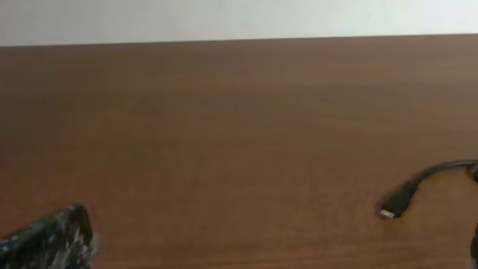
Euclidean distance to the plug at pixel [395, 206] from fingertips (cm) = 25.1
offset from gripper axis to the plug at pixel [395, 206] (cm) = right 8.6; down 15.6
